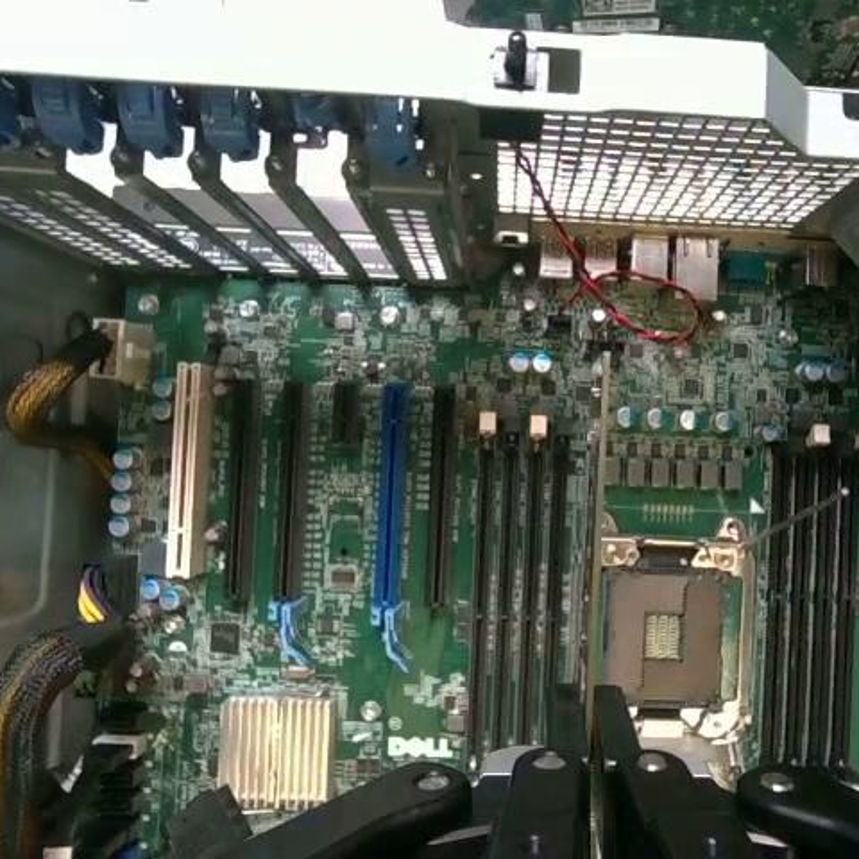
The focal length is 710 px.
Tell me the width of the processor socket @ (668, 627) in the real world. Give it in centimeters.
Approximately 4.9 cm.

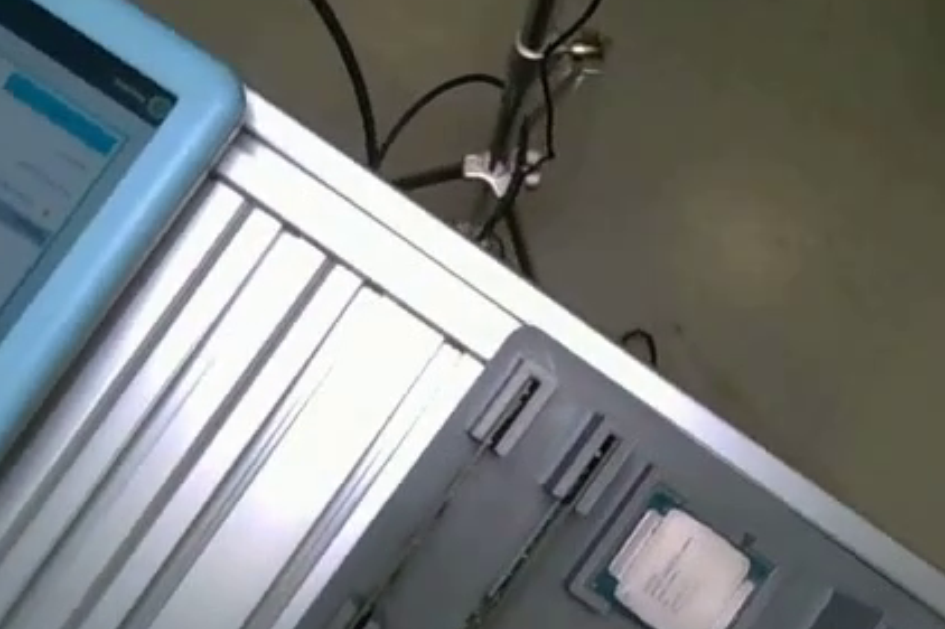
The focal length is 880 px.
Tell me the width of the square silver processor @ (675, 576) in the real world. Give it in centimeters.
Approximately 5.1 cm.

